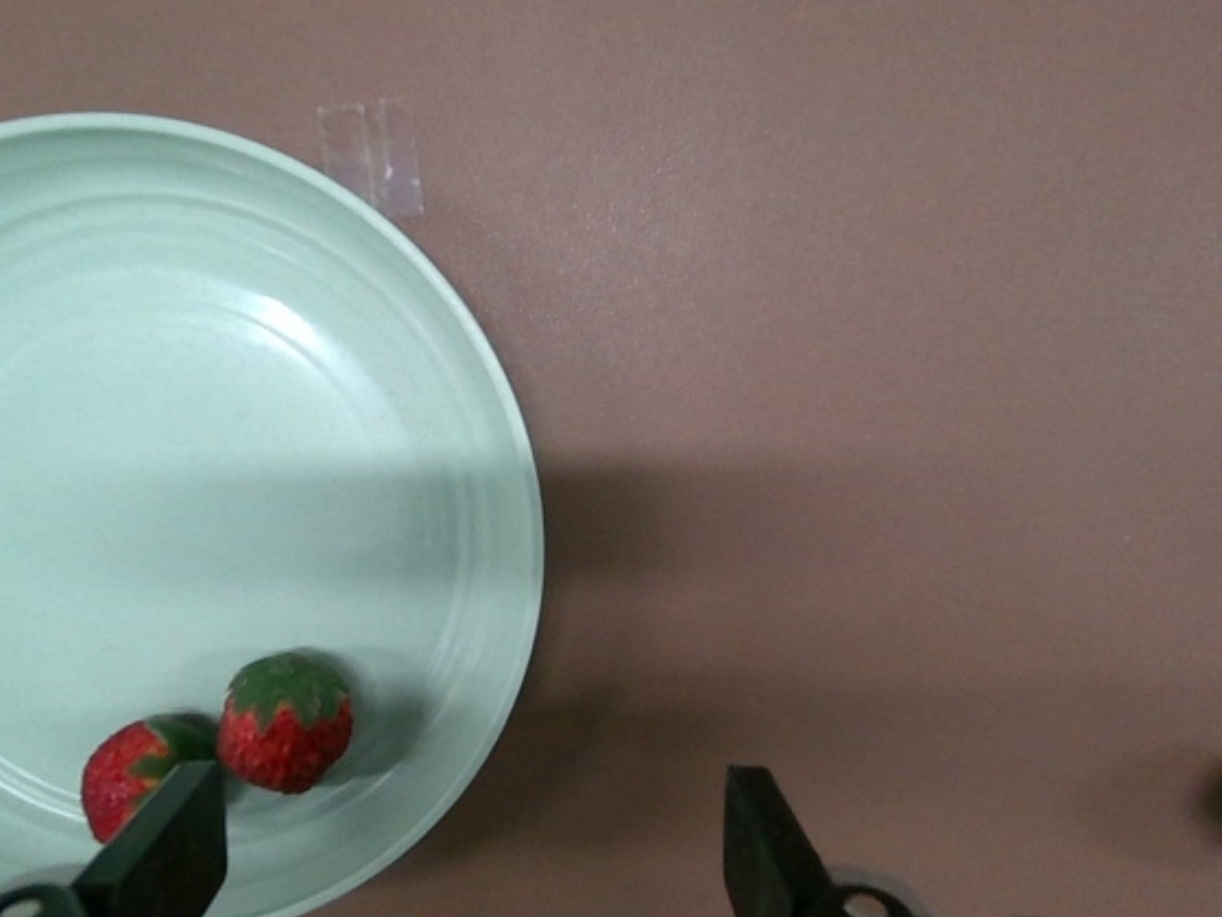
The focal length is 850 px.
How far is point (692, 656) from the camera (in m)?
0.225
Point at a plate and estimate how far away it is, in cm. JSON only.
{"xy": [171, 422], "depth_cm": 21.5}
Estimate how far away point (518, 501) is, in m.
0.200
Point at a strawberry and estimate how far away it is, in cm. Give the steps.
Position in the image: (289, 710)
Endpoints: (269, 789), (305, 654)
Size in pixels = sqrt((305 - 269)**2 + (789 - 654)**2) = 140 px
Physical size ~ 3.2 cm
Distance from the camera = focal length * physical size / size in pixels = 850 * 3.2 / 140 = 19.4 cm
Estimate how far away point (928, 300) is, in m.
0.215
